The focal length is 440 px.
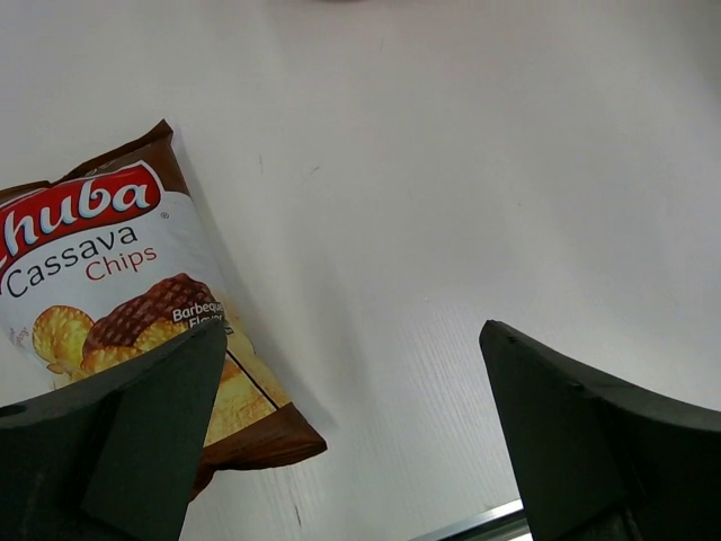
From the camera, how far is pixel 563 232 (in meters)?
0.360

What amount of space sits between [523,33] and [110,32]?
0.370m

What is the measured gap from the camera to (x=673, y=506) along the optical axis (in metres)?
0.064

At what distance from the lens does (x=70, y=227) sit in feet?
0.933

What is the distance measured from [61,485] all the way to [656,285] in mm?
405

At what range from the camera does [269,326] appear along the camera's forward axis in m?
0.345

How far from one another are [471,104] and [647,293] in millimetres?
214

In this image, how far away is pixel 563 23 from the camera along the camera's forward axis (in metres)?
0.393

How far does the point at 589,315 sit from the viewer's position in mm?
349

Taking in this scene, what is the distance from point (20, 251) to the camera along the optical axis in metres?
0.279

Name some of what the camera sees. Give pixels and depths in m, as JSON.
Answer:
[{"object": "dark brown bag", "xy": [124, 304], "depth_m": 0.267}]

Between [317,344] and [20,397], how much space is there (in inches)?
9.11

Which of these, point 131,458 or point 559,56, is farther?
point 559,56

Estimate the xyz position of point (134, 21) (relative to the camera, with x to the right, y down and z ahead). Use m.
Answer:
(-0.205, -0.227, 0.391)

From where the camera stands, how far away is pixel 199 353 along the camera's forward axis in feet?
0.404

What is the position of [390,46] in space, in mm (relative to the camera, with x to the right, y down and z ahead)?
(25, -202, 388)

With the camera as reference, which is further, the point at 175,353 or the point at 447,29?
the point at 447,29
